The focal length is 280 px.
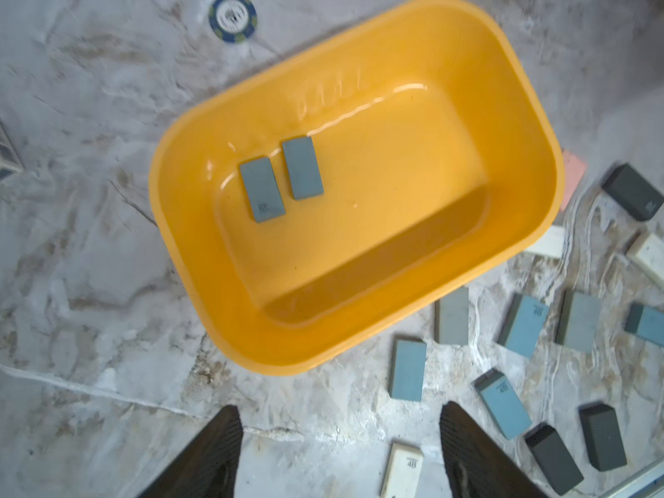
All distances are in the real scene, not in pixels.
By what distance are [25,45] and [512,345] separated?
0.460 m

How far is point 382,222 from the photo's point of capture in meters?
0.231

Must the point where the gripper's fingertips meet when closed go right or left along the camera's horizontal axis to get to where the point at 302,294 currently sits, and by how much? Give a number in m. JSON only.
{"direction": "left", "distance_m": 0.027}

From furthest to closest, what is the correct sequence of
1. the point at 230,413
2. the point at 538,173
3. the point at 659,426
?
the point at 659,426
the point at 538,173
the point at 230,413

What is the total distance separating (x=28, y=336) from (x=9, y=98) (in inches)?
7.13

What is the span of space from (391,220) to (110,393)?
25.9 cm

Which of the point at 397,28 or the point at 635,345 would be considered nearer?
the point at 397,28

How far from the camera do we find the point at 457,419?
7.9 centimetres

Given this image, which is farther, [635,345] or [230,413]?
[635,345]

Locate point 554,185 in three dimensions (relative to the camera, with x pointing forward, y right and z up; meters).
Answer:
(0.171, 0.140, 0.037)

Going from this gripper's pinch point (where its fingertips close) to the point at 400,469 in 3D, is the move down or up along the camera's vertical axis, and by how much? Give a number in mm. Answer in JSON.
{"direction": "down", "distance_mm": 109}

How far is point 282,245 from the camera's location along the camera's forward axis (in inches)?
8.99

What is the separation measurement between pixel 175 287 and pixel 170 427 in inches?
4.07

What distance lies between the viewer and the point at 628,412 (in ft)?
0.734

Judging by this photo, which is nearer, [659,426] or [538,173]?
[538,173]

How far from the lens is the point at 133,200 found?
0.235 meters

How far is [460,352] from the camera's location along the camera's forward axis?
22.7cm

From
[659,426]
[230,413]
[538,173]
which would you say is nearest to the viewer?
[230,413]

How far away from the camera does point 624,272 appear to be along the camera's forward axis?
0.233m

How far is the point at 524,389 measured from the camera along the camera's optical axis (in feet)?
0.738

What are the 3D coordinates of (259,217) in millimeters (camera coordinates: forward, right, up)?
(220, -56, 22)

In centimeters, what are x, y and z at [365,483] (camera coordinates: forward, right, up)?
(21.9, 2.7, -17.8)

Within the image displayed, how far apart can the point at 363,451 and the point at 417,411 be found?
5.3cm

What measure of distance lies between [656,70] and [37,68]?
0.535 metres

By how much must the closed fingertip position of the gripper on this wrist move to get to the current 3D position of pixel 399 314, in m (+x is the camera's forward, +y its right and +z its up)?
(0.072, 0.037, 0.017)

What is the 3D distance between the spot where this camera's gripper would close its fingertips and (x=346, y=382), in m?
0.141

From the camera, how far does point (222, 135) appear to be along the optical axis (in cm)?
19.9
